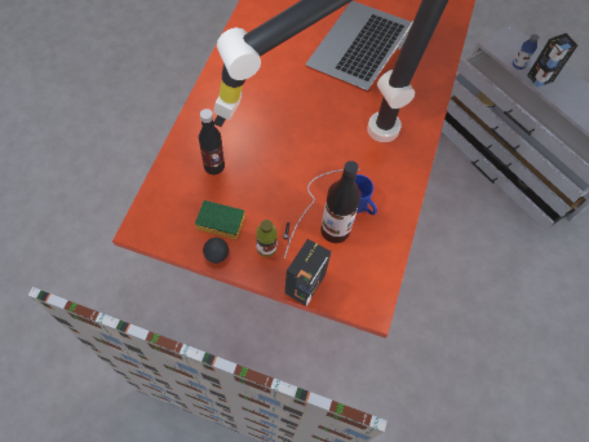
The box at 306,272 is less than 2.2 m from camera, true?
(a) No
(b) Yes
b

The laptop at 359,45 is less than 0.7 m from camera, true?
(a) No
(b) Yes
a

The sponge at 220,220 is less than 0.8 m from camera, true?
(a) No
(b) Yes
a

